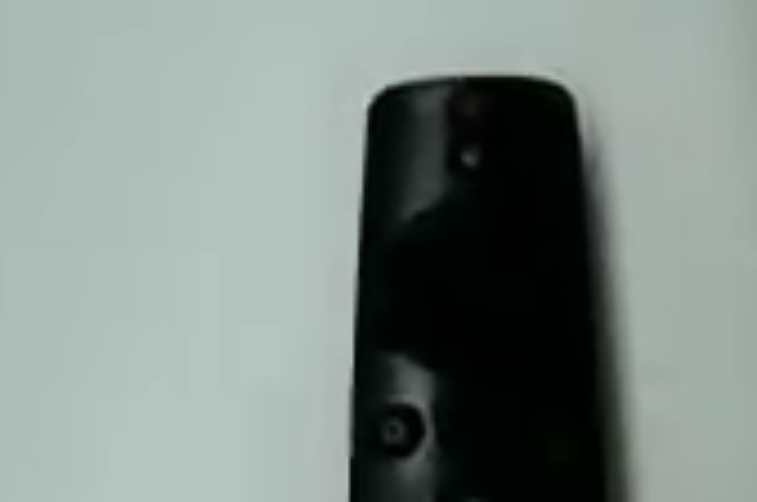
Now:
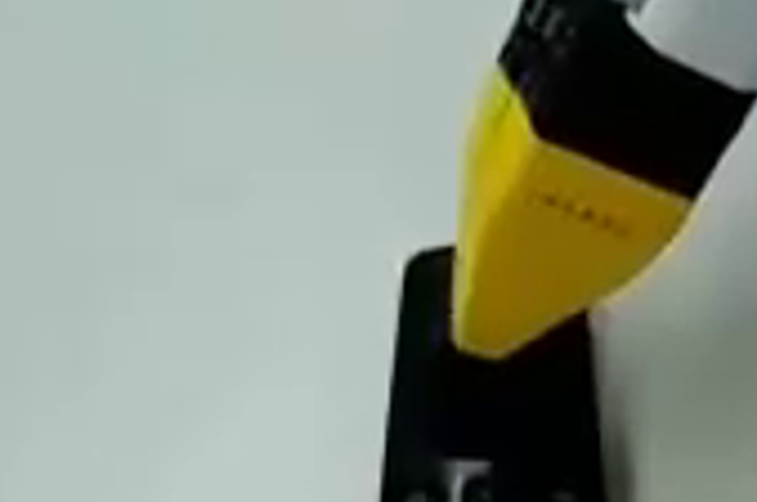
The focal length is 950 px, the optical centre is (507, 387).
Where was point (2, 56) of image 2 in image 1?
out of view
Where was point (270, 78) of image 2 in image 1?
out of view
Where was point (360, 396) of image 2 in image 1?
[330, 256]
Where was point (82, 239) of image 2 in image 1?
[6, 97]
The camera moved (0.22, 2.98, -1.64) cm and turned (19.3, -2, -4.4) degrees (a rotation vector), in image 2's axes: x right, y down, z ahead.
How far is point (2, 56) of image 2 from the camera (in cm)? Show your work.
Same point in image 1: out of view, so can't triangulate
Depth by eye ≈ 30.4 cm
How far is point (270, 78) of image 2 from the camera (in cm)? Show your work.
Same point in image 1: out of view, so can't triangulate
Depth by eye ≈ 27.7 cm
